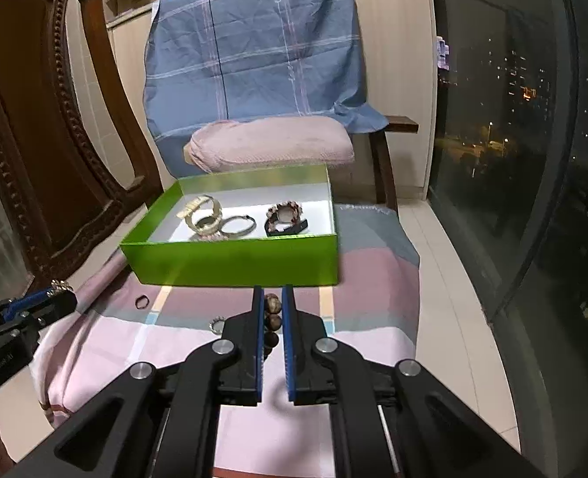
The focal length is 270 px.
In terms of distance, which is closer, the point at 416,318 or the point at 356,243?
the point at 416,318

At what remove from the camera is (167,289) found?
0.328 metres

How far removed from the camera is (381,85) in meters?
0.966

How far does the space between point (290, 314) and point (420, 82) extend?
48.10 inches

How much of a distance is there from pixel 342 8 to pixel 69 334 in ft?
4.109

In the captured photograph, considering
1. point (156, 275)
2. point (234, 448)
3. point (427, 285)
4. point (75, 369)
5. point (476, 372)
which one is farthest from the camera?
point (427, 285)

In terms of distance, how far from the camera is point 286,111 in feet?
3.323

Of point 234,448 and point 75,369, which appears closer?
point 234,448

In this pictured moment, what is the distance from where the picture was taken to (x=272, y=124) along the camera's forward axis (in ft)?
2.277

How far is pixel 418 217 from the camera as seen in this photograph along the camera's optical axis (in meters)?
1.175

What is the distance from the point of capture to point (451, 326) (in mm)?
695

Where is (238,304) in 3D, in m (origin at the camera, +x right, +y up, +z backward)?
(-0.064, -0.076, -0.303)

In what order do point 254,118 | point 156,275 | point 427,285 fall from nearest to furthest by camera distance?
point 156,275 → point 427,285 → point 254,118

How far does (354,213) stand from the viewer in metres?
0.422

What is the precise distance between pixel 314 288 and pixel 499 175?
76.8 centimetres

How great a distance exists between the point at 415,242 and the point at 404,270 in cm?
77.6

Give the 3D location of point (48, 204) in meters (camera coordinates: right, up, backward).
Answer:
(-0.313, 0.040, -0.236)

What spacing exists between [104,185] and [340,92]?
3.096 ft

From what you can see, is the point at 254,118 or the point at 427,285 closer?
the point at 427,285

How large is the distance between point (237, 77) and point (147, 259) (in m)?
0.941

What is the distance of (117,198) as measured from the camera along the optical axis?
358 millimetres

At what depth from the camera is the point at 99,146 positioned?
1026 mm

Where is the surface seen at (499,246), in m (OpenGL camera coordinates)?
(0.653, -0.034, -0.671)
